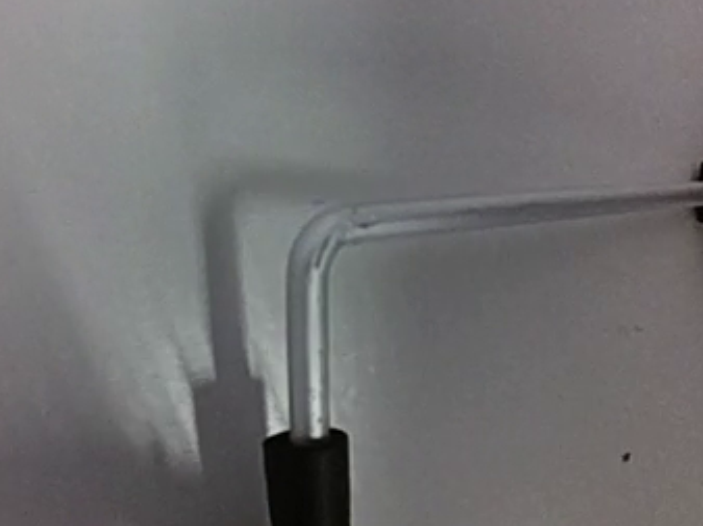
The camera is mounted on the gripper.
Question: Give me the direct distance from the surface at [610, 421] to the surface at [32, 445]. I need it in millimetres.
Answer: 103

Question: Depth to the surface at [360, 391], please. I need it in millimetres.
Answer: 105

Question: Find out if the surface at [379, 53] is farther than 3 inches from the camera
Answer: Yes

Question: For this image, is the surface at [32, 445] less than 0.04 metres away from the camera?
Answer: No

